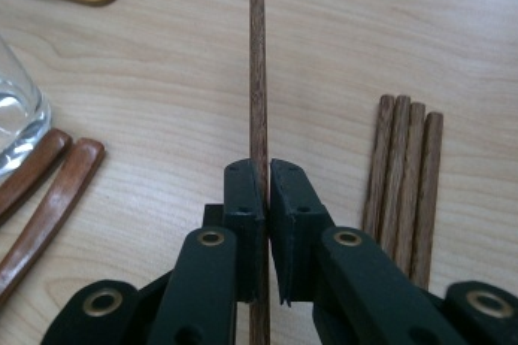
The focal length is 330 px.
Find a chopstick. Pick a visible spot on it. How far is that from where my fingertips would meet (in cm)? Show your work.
Where the fingertips would meet: at (258, 184), depth ≈ 11.2 cm
Chopstick: at (84, 160), depth ≈ 16.0 cm
Ahead = object depth - fingertip depth = 16.0 - 11.2 = 4.8 cm
Right of the fingertips ≈ -8.2 cm
Down from the fingertips ≈ -0.9 cm
Straight-line distance = √(ahead² + right² + down²) = √(4.8² + (-8.2)² + (-0.9)²) = 9.5 cm
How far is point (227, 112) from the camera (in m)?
0.18
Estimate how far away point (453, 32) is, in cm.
19.5
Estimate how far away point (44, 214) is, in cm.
14.7
